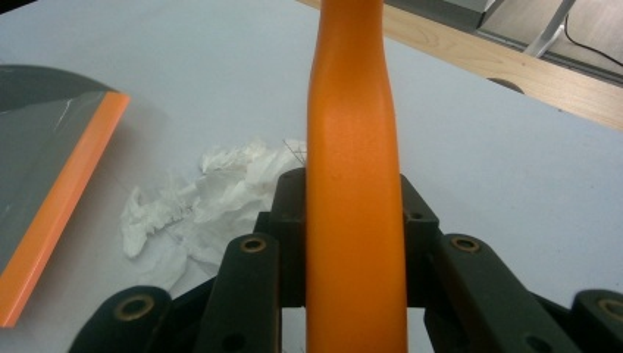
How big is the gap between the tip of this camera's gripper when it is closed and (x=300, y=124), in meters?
0.18

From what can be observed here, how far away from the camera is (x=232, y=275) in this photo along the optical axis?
0.204 ft

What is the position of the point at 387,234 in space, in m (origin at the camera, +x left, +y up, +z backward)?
(-0.017, -0.013, -0.072)

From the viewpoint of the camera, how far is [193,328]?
2.51 inches

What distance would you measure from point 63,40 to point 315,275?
0.44m

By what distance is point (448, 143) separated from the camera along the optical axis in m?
0.27

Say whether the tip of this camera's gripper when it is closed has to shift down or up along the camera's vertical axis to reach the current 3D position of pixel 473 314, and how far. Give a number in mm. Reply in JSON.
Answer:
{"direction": "down", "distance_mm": 17}

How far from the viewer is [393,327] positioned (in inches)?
2.63

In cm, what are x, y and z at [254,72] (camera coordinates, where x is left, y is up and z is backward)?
(5.7, 10.5, -32.3)

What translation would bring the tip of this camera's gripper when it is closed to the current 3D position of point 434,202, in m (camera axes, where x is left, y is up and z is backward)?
(-0.082, -0.013, -0.122)

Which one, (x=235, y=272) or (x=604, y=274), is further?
(x=604, y=274)

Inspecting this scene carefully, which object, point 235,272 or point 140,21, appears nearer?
point 235,272

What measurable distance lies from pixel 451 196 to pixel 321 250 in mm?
193

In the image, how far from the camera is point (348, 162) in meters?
0.08

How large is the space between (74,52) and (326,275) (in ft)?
1.35

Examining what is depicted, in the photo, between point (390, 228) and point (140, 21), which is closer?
point (390, 228)

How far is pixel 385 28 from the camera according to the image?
39.4 centimetres

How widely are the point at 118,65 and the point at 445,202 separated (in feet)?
1.13

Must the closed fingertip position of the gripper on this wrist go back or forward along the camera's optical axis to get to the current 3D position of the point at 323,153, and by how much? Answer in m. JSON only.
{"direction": "back", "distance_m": 0.033}

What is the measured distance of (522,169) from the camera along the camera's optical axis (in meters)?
0.25

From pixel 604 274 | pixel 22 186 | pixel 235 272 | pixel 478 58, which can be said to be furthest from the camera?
pixel 478 58

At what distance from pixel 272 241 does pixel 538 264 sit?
0.21m

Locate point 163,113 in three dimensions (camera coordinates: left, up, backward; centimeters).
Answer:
(13.4, 5.7, -29.1)

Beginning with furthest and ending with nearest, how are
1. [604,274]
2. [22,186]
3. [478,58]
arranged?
1. [478,58]
2. [22,186]
3. [604,274]

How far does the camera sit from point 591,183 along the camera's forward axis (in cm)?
24.1

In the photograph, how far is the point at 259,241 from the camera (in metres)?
0.07

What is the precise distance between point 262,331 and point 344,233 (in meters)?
0.03
